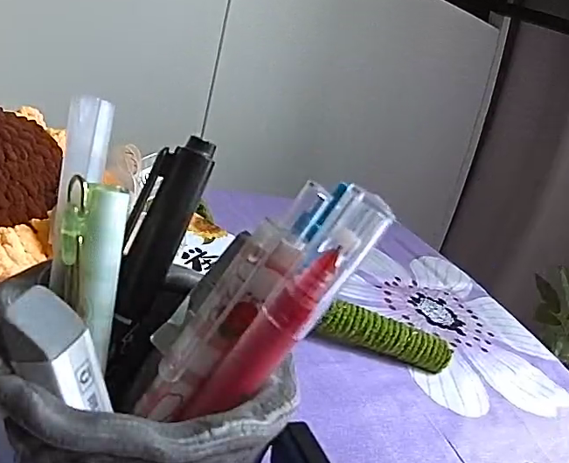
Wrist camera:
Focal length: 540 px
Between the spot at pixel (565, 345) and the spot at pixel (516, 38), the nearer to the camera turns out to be the spot at pixel (565, 345).
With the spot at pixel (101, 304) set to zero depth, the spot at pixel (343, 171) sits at 29 inches.
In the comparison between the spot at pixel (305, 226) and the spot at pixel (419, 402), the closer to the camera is the spot at pixel (305, 226).
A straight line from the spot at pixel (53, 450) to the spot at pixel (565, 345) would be 26 inches long.
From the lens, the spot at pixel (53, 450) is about 3 inches away.
